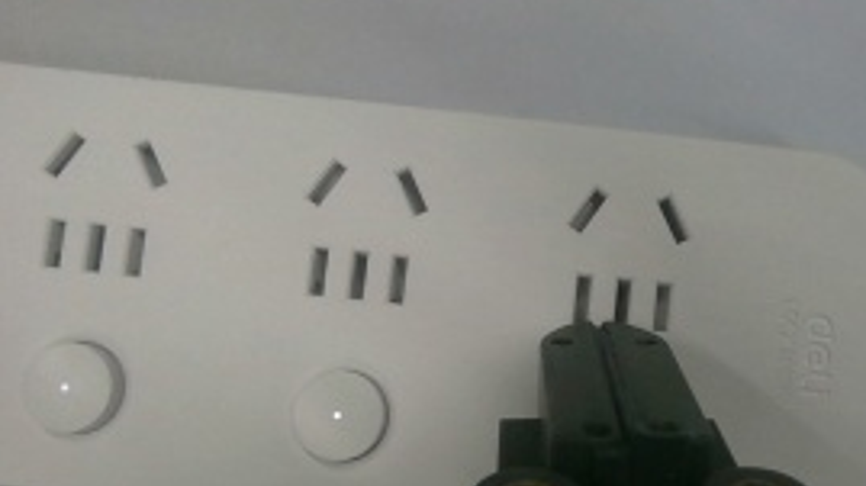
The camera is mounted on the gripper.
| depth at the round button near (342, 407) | 11 centimetres. |
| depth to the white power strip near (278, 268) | 11 centimetres. |
